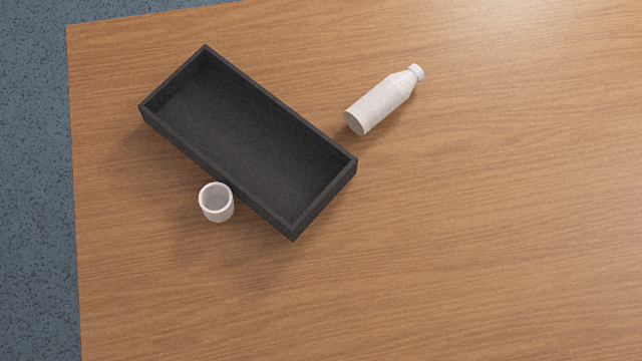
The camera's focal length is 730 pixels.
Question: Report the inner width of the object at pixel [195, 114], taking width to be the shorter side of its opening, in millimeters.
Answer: 143 millimeters.

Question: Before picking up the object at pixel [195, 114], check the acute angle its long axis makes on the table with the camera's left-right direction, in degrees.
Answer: 40 deg.

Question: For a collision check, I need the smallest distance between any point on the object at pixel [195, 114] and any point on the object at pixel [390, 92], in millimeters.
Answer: 53 millimeters.

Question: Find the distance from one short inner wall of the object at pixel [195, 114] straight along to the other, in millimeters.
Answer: 317 millimeters.

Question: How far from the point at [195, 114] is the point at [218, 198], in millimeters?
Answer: 156 millimeters.

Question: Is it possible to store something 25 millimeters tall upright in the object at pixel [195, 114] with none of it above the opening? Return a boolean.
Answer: True

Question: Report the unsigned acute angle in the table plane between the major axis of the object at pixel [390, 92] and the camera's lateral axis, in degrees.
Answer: 42 deg.

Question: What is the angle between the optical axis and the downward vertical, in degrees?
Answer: 24 deg.

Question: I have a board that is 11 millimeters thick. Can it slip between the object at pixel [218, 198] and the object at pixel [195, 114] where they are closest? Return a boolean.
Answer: False

